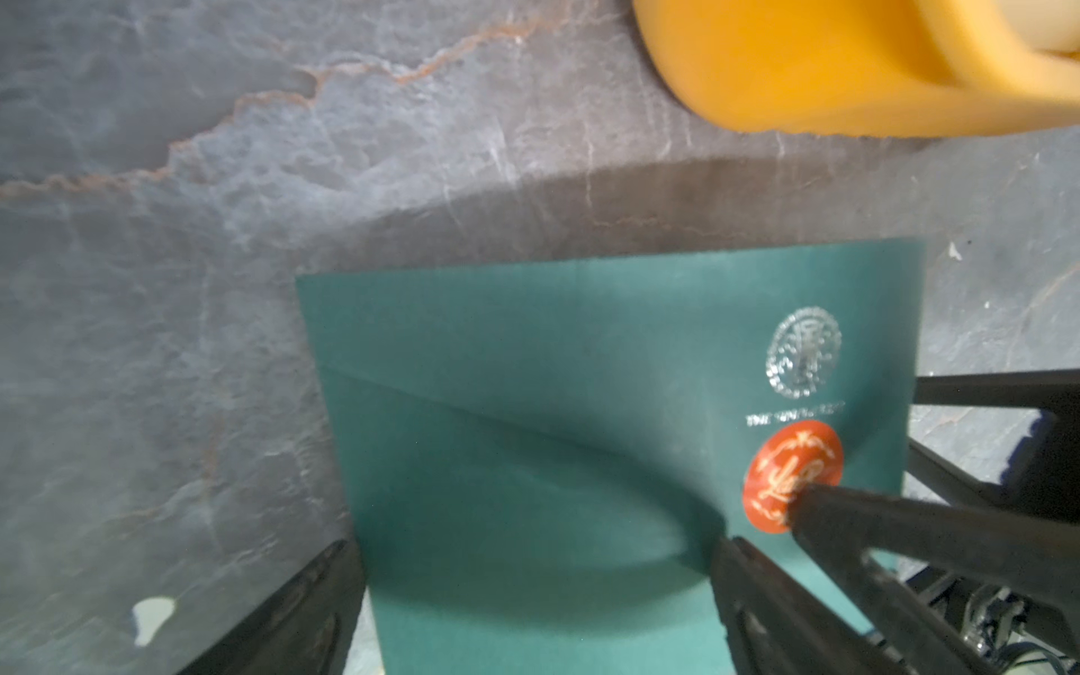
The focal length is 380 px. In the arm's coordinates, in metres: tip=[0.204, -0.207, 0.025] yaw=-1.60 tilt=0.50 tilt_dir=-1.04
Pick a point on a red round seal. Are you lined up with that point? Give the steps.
Red round seal: pixel (788, 473)
Where the gripper would land: (536, 552)
Offset right in the picture ~ 0.064 m
Offset up in the picture ~ 0.015 m
Picture right, in the arm's axes = (cos(yaw), sin(yaw)) = (cos(-1.60), sin(-1.60)) = (-0.029, -1.000)
Picture up, in the arm's axes = (-sin(yaw), cos(yaw)) = (1.000, -0.029)
Move = offset right * picture right + offset up * picture up = 0.064 * (-0.029, -1.000) + 0.015 * (1.000, -0.029) = (0.013, -0.064) m
New position = tip + move = (0.204, -0.207) + (0.013, -0.064) = (0.217, -0.271) m
Distance to move = sqrt(0.013**2 + (-0.064)**2) = 0.065 m
Lined up (within 0.02 m)? 0.065 >= 0.02, so no
